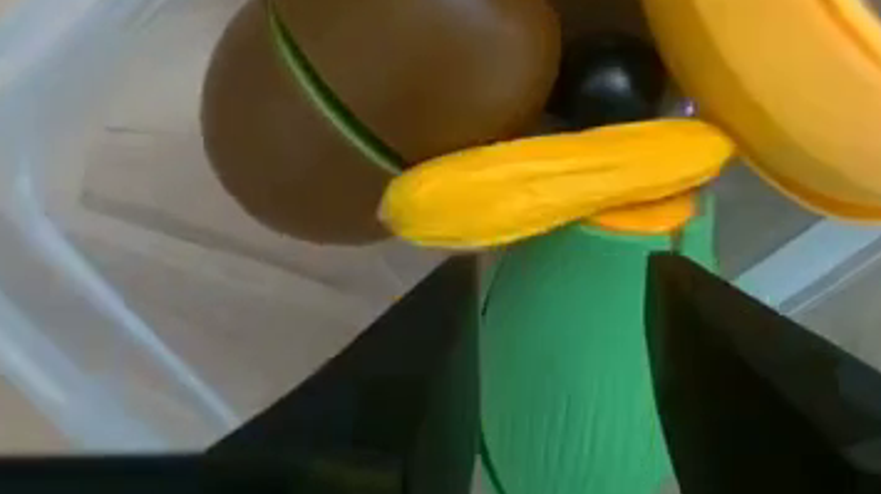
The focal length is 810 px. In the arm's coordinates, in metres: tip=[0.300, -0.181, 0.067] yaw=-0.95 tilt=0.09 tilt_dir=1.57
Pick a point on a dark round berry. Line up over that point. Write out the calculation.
Dark round berry: at (611, 80)
Spot straight below the gripper: (572, 215)
Gap right in the picture ≈ 0.007 m
Gap up in the picture ≈ 0.017 m
Picture right, in the arm's axes = (cos(yaw), sin(yaw)) = (cos(-0.95), sin(-0.95)) = (0.582, -0.813)
Picture up, in the arm's axes = (-sin(yaw), cos(yaw)) = (0.813, 0.582)
Move = gap right * picture right + gap up * picture up = 0.007 * (0.582, -0.813) + 0.017 * (0.813, 0.582) = (0.018, 0.004) m
Target = tip + move = (0.300, -0.181) + (0.018, 0.004) = (0.318, -0.177) m
Length of the move = sqrt(0.018^2 + 0.004^2) = 0.018 m
Lined up before the move (within 0.02 m)? 0.018 < 0.02, so yes
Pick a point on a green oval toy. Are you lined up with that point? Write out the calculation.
Green oval toy: at (569, 383)
Spot straight below the gripper: (572, 215)
Gap right in the picture ≈ 0.001 m
Gap up in the picture ≈ -0.034 m
Picture right, in the arm's axes = (cos(yaw), sin(yaw)) = (cos(-0.95), sin(-0.95)) = (0.582, -0.813)
Picture up, in the arm's axes = (-sin(yaw), cos(yaw)) = (0.813, 0.582)
Move = gap right * picture right + gap up * picture up = 0.001 * (0.582, -0.813) + (-0.034) * (0.813, 0.582) = (-0.027, -0.021) m
Target = tip + move = (0.300, -0.181) + (-0.027, -0.021) = (0.273, -0.202) m
Length of the move = sqrt((-0.027)^2 + (-0.021)^2) = 0.034 m
Lined up (within 0.02 m)? 0.034 >= 0.02, so no
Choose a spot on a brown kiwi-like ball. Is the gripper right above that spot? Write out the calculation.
Brown kiwi-like ball: at (371, 60)
Spot straight below the gripper: (572, 215)
Gap right in the picture ≈ -0.032 m
Gap up in the picture ≈ 0.025 m
Picture right, in the arm's axes = (cos(yaw), sin(yaw)) = (cos(-0.95), sin(-0.95)) = (0.582, -0.813)
Picture up, in the arm's axes = (-sin(yaw), cos(yaw)) = (0.813, 0.582)
Move = gap right * picture right + gap up * picture up = -0.032 * (0.582, -0.813) + 0.025 * (0.813, 0.582) = (0.002, 0.041) m
Target = tip + move = (0.300, -0.181) + (0.002, 0.041) = (0.302, -0.140) m
Length of the move = sqrt(0.002^2 + 0.041^2) = 0.041 m
Lined up (within 0.02 m)? 0.041 >= 0.02, so no
